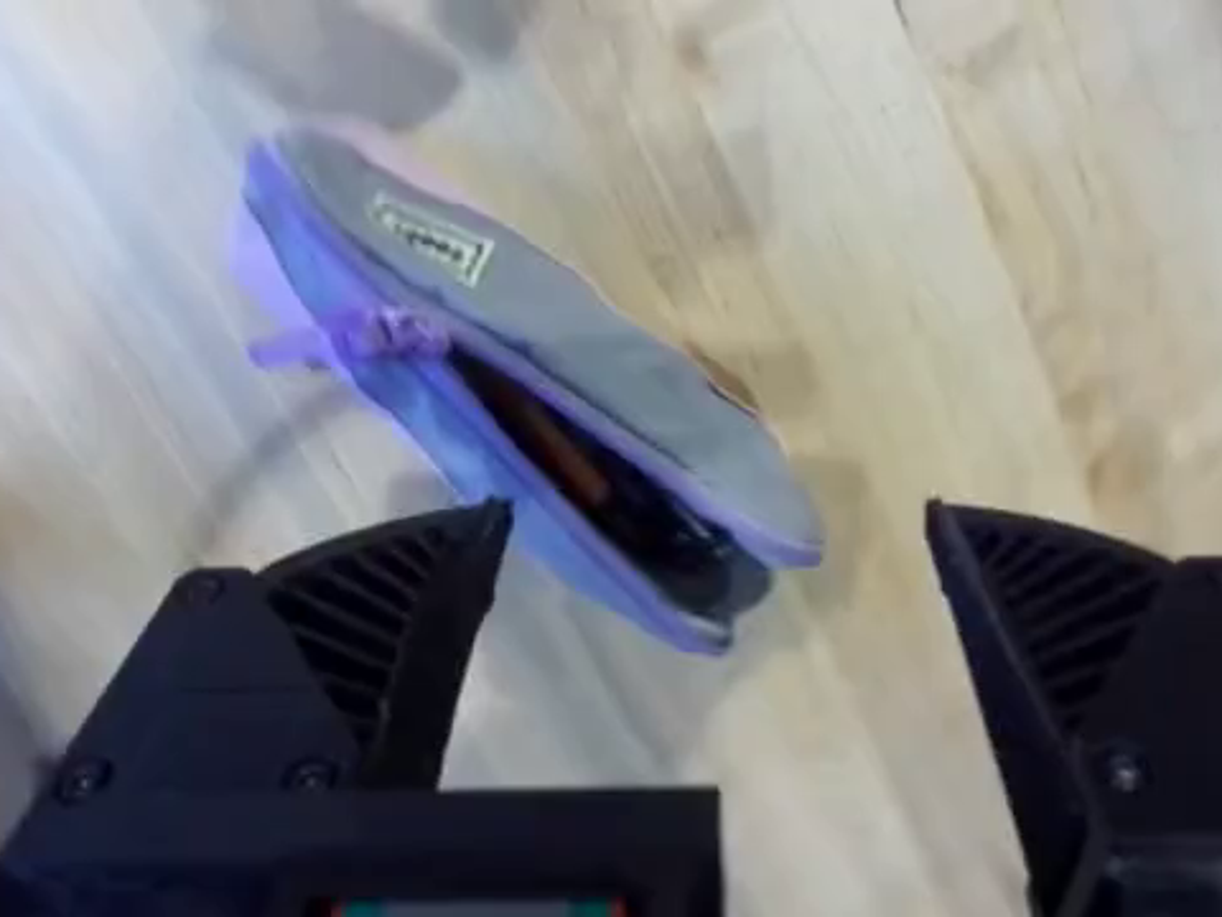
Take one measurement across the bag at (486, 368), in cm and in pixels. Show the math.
True span ≈ 21.2 cm
Edge pixels: (244, 195), (769, 569)
Span in the image = √((769 - 244)² + (569 - 195)²) = 645 px
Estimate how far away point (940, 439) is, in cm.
39.9
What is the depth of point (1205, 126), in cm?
40.3
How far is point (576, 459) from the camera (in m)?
0.320
